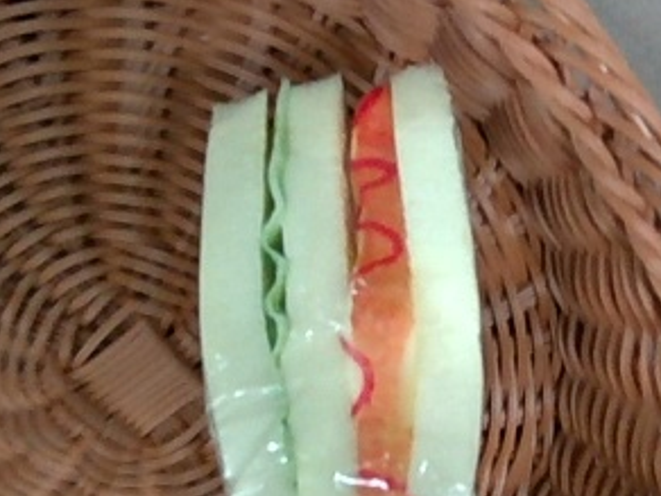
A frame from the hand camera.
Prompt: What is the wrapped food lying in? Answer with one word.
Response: Basket

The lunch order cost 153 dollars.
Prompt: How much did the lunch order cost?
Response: The lunch order cost 153 dollars.

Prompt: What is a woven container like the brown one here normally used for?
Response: It is normally used for holding or carrying things such as food.

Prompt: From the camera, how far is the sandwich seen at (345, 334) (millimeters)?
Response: 128 mm

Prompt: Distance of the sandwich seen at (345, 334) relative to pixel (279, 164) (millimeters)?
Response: 29 mm

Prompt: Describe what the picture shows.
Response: A sandwich in clear plastic wrap, with green and orange-red layers between pale slices, lies in a brown wicker basket.

